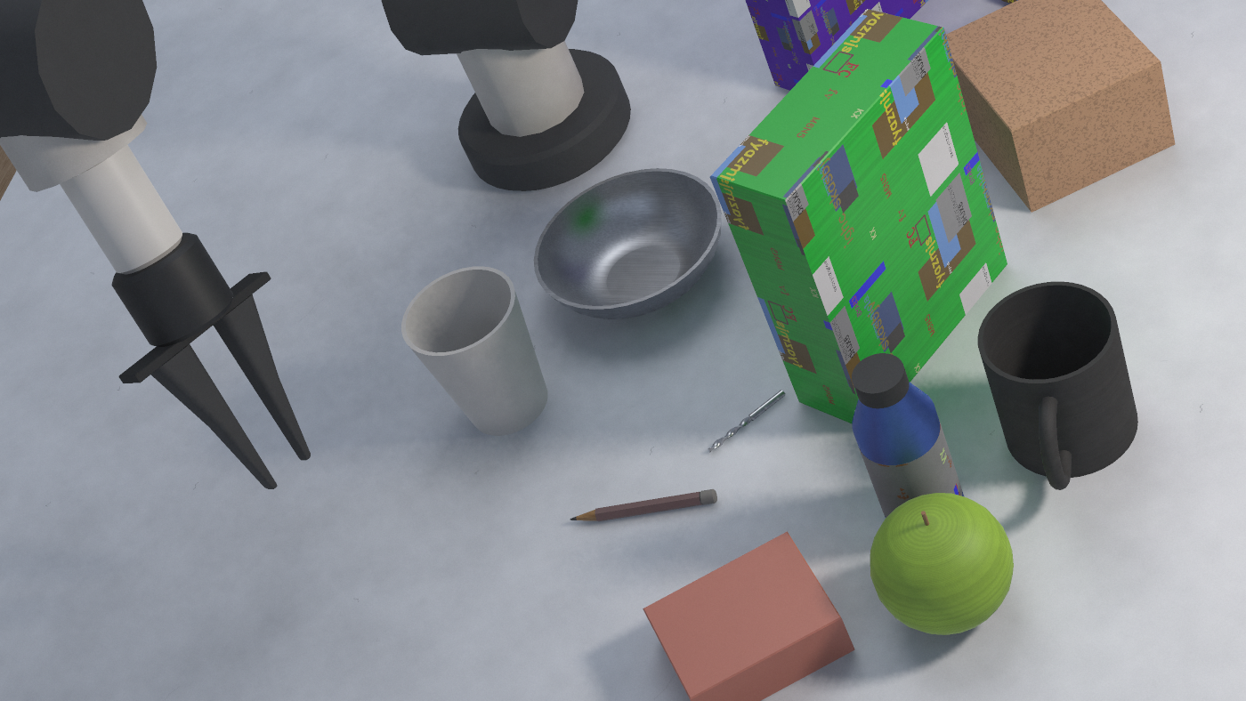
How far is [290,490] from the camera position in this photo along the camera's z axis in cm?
139.5

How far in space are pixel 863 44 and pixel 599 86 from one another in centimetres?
38.4

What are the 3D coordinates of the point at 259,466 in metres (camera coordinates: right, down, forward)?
(-0.228, 0.073, 1.248)

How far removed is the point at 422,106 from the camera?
5.454ft

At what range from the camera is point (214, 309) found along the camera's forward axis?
3.949 feet

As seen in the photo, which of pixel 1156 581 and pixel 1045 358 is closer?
pixel 1156 581

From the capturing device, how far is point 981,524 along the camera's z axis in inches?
43.28

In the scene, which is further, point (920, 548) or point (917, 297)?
point (917, 297)

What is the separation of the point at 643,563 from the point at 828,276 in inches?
8.66

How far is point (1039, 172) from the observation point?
1.323 metres

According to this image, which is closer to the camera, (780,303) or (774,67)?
(780,303)

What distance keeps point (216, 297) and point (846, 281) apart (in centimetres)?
38.1

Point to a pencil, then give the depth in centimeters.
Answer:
[650,506], 126.5 centimeters

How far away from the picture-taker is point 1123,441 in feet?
3.861

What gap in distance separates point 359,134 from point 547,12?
278mm

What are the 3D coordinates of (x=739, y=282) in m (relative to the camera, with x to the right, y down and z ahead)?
(0.081, -0.048, 1.391)

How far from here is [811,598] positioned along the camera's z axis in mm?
1142

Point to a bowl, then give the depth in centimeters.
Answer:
(629, 244), 145.0 centimeters

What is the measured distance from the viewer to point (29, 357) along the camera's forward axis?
5.254ft
